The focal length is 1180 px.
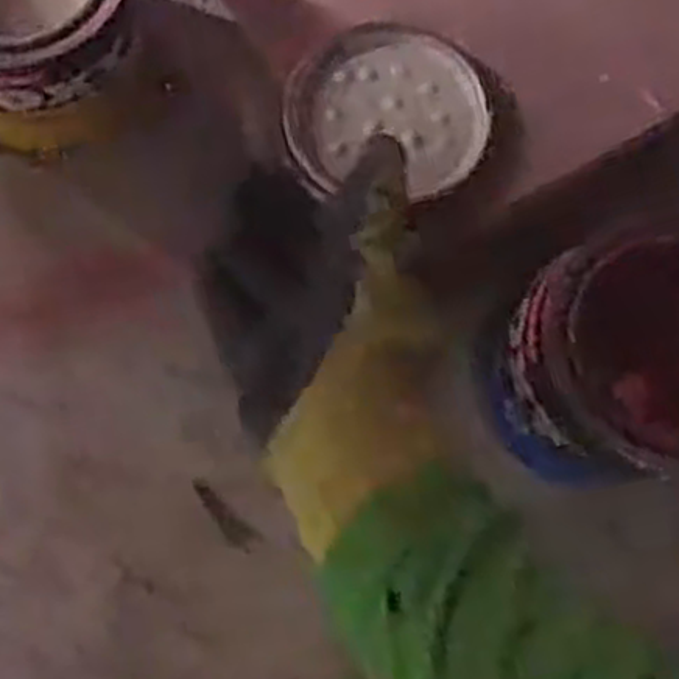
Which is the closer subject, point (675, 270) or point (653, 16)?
point (675, 270)

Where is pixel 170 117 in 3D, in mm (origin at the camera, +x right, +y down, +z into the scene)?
(-88, -115, 599)

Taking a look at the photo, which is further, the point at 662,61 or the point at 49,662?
the point at 662,61

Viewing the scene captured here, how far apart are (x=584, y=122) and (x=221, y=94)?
0.197 metres

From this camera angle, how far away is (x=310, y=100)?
53.8cm

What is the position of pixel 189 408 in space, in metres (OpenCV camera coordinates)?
(-0.076, 0.035, 0.587)

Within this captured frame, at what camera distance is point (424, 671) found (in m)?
0.391

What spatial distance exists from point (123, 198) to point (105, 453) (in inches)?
5.29

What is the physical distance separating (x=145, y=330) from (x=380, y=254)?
173 millimetres

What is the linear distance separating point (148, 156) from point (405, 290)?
0.635 ft

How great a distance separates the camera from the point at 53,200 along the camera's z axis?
0.601 m

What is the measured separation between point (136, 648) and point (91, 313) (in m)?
0.168

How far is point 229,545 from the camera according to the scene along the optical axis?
57.7cm

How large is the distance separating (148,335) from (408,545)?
0.230 meters

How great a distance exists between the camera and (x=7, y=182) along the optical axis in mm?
597

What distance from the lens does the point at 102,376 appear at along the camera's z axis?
58.8 centimetres

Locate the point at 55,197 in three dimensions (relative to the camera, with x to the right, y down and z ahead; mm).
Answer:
(-149, -75, 601)

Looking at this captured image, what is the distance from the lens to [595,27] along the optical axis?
62.8 cm

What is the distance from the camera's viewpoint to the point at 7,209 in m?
0.598

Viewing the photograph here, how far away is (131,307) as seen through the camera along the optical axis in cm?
60.0
